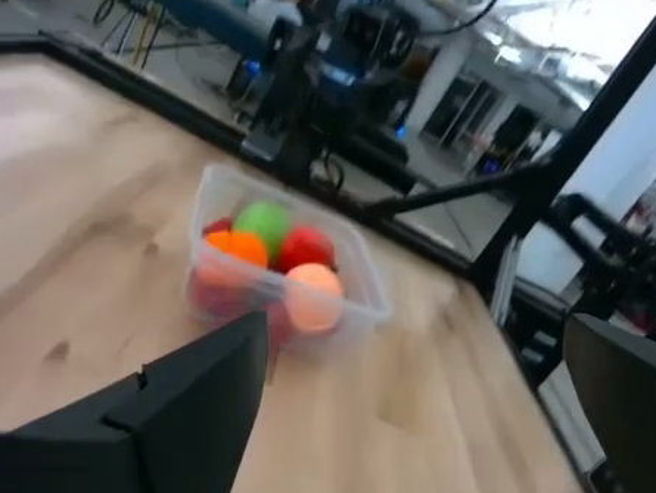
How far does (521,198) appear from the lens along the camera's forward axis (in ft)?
2.439

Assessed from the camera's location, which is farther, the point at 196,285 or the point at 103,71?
the point at 103,71

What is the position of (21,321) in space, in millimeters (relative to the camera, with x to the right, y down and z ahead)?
(-149, 37, 248)

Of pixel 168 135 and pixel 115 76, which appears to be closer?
pixel 168 135

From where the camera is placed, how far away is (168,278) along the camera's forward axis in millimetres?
322

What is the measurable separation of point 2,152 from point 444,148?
12.063 feet

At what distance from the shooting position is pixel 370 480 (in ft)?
0.887

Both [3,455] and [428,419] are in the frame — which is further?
[428,419]

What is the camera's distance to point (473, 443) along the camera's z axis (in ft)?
1.111

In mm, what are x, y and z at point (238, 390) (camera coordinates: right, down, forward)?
(-16, 26, 89)

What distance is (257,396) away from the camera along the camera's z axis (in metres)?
0.100

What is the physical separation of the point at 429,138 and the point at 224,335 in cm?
389.1

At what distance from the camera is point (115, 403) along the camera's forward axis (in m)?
0.067

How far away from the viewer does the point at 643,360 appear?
0.076m

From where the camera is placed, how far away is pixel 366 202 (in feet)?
2.274

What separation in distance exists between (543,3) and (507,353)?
12.585ft

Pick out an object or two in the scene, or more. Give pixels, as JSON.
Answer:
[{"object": "box", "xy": [357, 301]}]

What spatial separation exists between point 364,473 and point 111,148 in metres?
0.322
